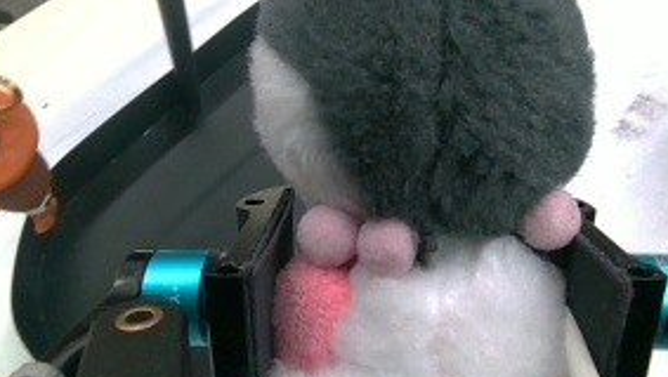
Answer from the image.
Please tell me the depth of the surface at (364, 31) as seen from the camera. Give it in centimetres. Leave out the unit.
7.1
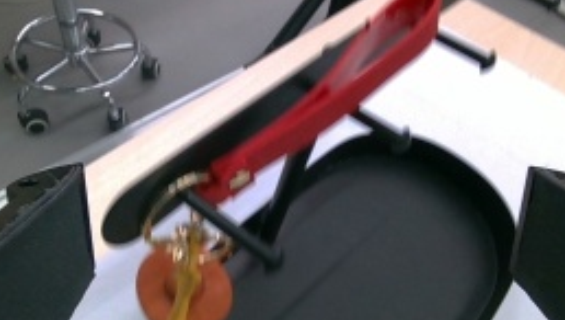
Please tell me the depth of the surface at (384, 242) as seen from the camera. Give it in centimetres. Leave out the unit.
35.5
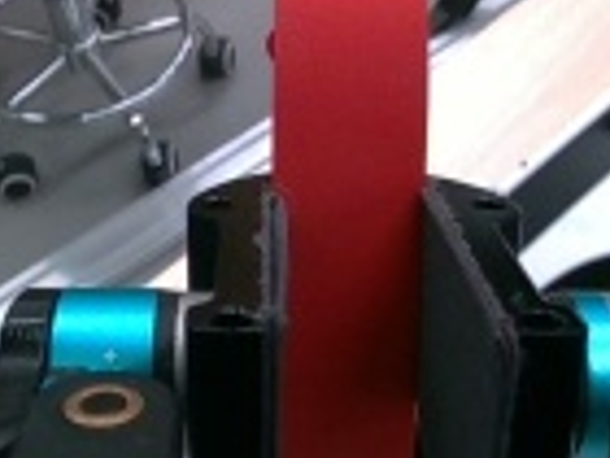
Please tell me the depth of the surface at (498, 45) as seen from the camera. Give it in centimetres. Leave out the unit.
51.4
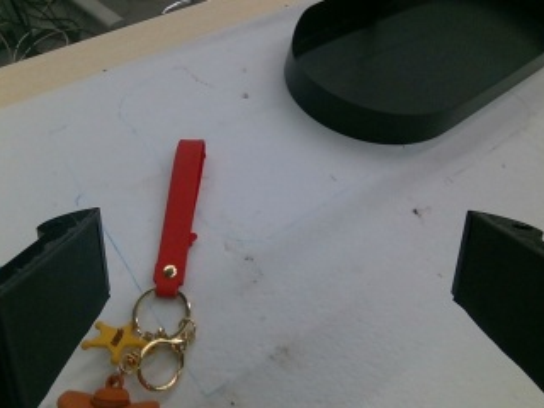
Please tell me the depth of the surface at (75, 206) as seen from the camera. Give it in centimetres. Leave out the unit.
22.3
